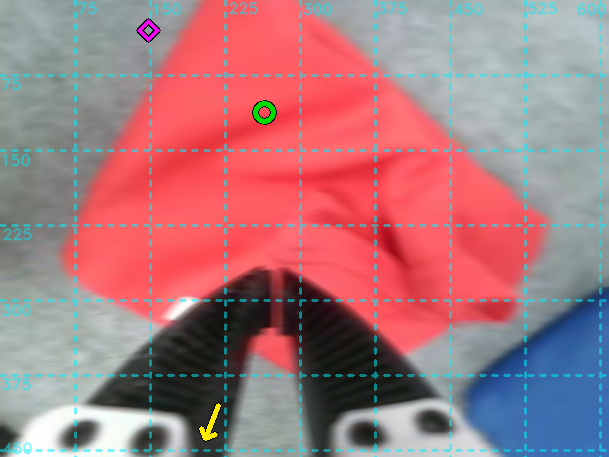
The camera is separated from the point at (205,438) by 8 cm.
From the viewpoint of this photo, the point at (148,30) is 18 cm away.
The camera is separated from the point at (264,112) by 18 cm.
